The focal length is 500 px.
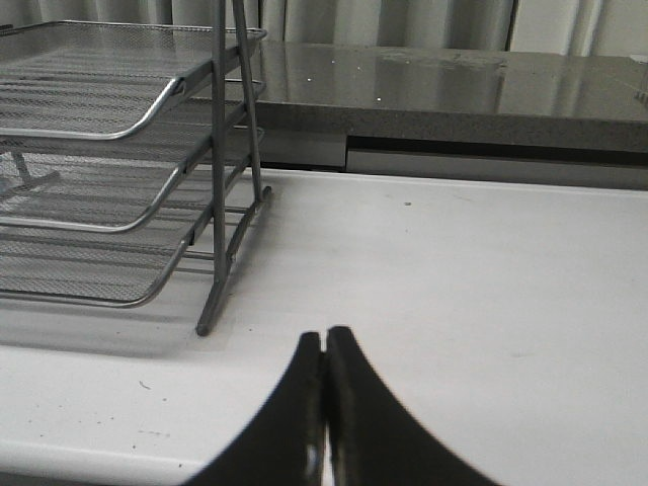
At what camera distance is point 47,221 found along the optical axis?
329mm

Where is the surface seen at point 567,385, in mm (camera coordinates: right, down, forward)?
(175, 109, 357)

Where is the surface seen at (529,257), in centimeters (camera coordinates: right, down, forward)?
(21.3, 2.7, 51.2)

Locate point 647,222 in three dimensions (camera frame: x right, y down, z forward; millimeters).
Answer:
(383, -11, 590)

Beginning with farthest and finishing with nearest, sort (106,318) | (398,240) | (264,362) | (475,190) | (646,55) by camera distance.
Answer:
(646,55), (475,190), (398,240), (106,318), (264,362)

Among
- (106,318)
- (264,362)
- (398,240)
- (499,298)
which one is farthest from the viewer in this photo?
(398,240)

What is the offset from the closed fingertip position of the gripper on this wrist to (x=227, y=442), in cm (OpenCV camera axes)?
(-6.0, 9.7, 19.0)

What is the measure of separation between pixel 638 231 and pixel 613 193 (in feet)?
0.355

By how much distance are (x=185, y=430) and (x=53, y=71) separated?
14.96 inches

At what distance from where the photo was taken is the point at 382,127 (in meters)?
0.657

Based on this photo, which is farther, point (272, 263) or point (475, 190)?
point (475, 190)

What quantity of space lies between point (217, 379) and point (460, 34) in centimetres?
107.6

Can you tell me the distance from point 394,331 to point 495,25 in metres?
0.979

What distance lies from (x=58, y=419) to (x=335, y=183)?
433 mm

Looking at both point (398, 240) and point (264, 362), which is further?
point (398, 240)

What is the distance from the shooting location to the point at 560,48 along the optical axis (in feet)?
3.713

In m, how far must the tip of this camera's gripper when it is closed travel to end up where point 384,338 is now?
0.287

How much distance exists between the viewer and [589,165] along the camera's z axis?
2.167 ft

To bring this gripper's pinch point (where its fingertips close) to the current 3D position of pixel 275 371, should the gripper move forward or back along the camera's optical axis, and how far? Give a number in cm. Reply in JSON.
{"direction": "forward", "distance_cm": 24.3}

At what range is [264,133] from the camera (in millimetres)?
684

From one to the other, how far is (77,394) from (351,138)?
46.9cm

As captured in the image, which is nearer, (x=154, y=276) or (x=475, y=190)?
(x=154, y=276)

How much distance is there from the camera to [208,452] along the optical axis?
11.82 inches

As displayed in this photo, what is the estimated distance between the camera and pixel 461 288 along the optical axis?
460 millimetres

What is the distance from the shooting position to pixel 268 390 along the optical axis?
34.3 centimetres

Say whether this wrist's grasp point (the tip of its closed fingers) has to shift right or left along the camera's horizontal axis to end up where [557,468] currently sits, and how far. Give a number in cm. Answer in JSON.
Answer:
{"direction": "right", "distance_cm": 13.7}

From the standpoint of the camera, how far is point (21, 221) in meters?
0.331
